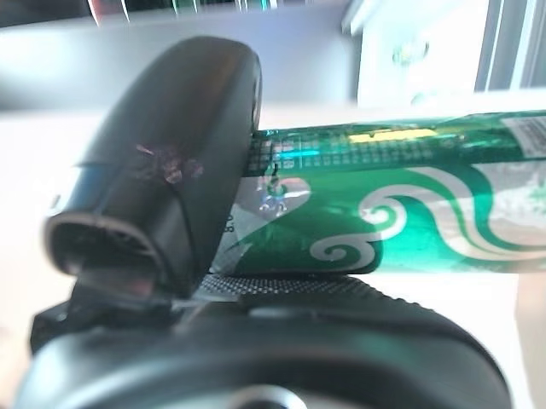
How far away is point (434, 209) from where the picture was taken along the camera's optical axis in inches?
2.98

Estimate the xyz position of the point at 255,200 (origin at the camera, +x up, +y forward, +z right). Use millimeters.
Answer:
(1, 75, 1)

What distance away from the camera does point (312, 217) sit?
0.248 ft

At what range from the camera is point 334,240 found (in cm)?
7.6

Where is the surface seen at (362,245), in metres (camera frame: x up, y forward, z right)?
(-0.012, 0.076, 0.032)

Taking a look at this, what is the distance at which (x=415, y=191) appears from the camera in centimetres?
7.6

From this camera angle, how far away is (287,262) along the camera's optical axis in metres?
0.077

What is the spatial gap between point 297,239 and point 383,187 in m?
0.030

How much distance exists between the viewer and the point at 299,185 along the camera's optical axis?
0.075 metres

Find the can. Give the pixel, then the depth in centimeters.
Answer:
(409, 205), 7.6 centimeters

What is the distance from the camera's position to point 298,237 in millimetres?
76

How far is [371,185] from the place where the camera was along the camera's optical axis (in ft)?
0.248
